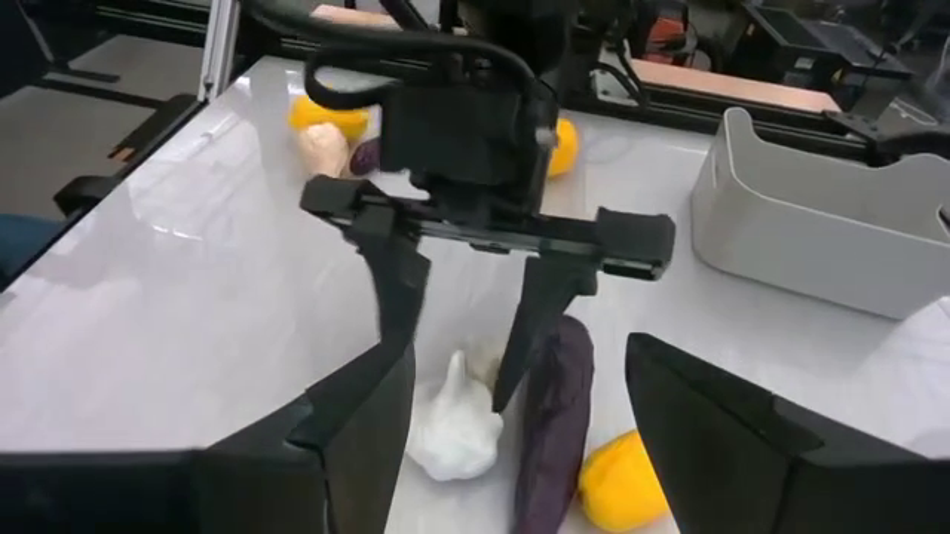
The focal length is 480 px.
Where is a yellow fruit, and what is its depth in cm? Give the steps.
Location: (351, 126)
Edges: (291, 110), (365, 128)
Size in the image = √((365 − 291)² + (128 − 110)²) = 76 px
Physical size ≈ 6.4 cm
Distance = focal length × physical size / size in the image = 480 × 6.4 / 76 = 40.4 cm
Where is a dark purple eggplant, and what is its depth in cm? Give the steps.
Location: (555, 420)
Edges: (523, 423), (587, 429)
Size in the image = √((587 − 523)² + (429 − 423)²) = 64 px
Physical size ≈ 3.4 cm
Distance = focal length × physical size / size in the image = 480 × 3.4 / 64 = 25.5 cm
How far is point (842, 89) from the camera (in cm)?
181.5
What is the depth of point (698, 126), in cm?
55.3
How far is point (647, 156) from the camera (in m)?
0.509
